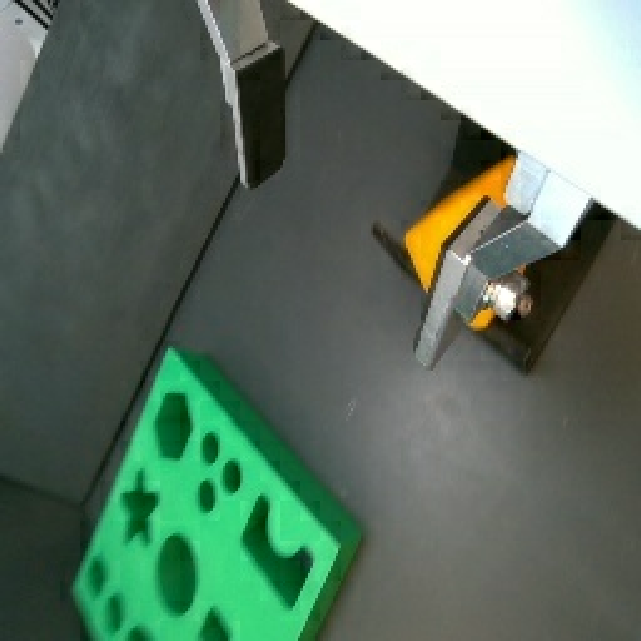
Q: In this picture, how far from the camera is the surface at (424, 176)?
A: 13.7 in
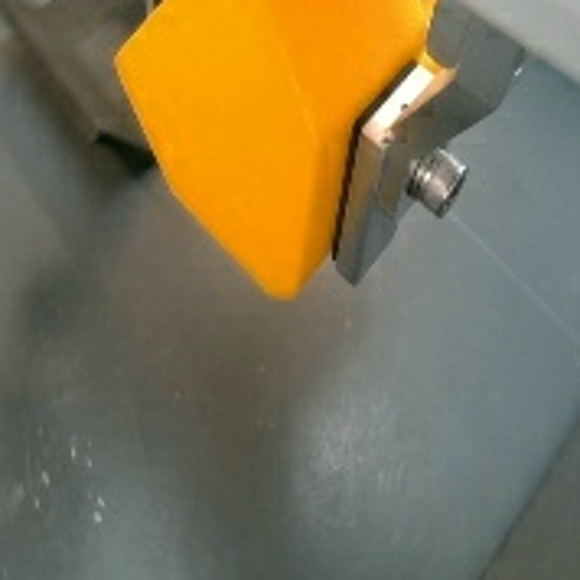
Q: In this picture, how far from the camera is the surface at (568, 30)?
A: 2.6 in
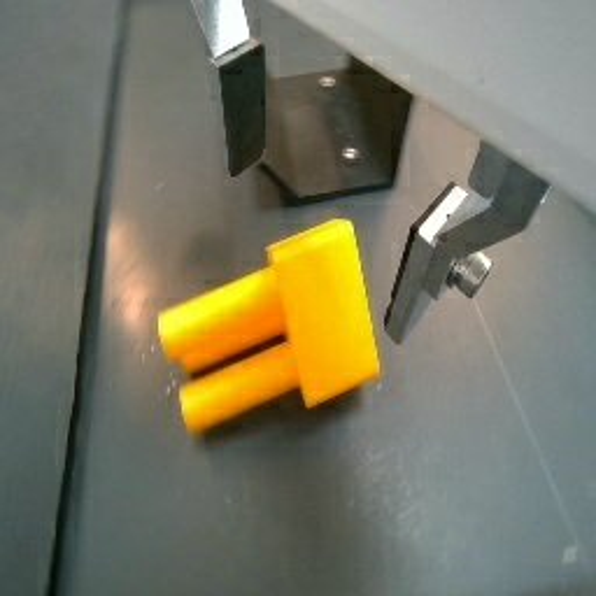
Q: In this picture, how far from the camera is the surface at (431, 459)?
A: 7.7 in
